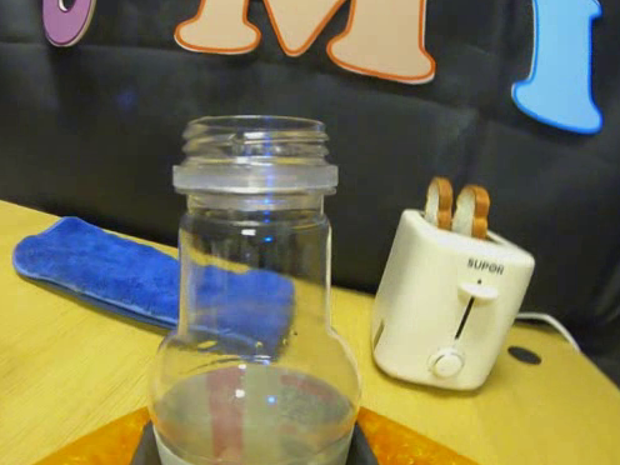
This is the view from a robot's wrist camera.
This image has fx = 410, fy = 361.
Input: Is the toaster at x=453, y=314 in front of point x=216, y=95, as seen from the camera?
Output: Yes.
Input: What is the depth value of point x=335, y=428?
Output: 9.8 cm.
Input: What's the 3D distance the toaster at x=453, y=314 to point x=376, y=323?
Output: 11.5 cm.
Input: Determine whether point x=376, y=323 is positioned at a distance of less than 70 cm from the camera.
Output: Yes.
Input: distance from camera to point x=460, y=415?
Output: 31.4 cm.
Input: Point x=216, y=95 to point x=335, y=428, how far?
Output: 53.3 cm.
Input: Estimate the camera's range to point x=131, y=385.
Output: 26.2 cm.
